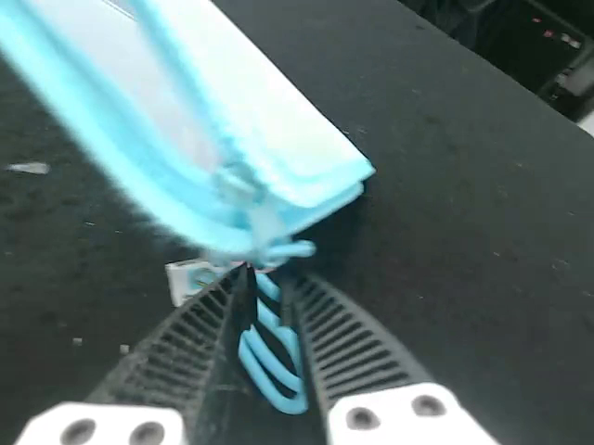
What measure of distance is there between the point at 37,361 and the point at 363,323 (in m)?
0.142

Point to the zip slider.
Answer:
(264, 243)

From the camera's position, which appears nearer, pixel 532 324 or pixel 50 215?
pixel 50 215

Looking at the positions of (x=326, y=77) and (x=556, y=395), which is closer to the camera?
(x=556, y=395)

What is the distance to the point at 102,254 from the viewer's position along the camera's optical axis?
0.660 feet

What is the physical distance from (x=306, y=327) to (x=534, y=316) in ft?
0.671

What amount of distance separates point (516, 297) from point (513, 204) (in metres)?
0.076

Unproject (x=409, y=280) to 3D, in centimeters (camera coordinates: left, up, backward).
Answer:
(-6.7, -3.6, -24.0)

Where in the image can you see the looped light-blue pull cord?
[271, 375]

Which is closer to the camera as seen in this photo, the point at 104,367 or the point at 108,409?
the point at 108,409

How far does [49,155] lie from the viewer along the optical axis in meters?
0.223

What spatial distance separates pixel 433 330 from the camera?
0.227 meters

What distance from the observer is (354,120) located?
0.303 m

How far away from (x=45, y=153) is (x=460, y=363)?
0.244 m

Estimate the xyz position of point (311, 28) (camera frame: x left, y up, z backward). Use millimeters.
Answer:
(-17, 157, -352)

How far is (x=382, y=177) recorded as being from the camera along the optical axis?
27.9 cm

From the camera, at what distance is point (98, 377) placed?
6.84 inches

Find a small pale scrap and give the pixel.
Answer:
[187, 276]

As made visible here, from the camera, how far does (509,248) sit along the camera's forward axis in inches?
10.79

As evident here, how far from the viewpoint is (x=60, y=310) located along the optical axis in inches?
7.22
